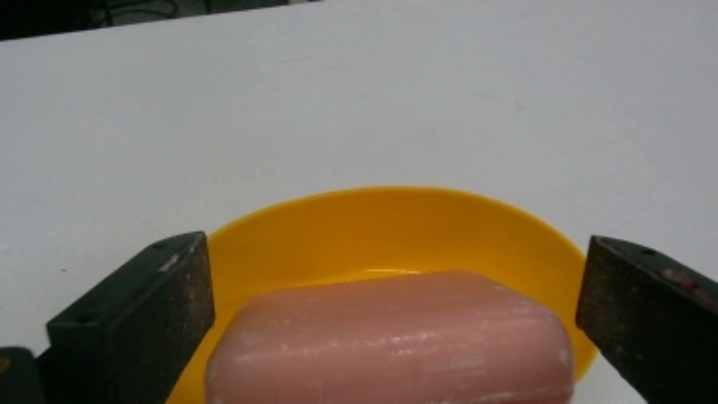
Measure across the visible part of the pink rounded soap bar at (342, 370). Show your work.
Physical size: about 7.3 cm
Endpoints: (206, 386), (569, 344)
Apparent size = sqrt((569 - 206)^2 + (386 - 344)^2) = 365 px
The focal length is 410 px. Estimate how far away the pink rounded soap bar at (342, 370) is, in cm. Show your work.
Depth = focal length * physical size / apparent size = 410 * 7.3 / 365 = 8.2 cm
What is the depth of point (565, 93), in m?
0.23
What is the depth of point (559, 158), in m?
0.21
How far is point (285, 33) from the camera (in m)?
0.26
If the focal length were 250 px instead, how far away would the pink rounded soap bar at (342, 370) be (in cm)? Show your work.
Depth = focal length * physical size / apparent size = 250 * 7.3 / 365 = 5.0 cm
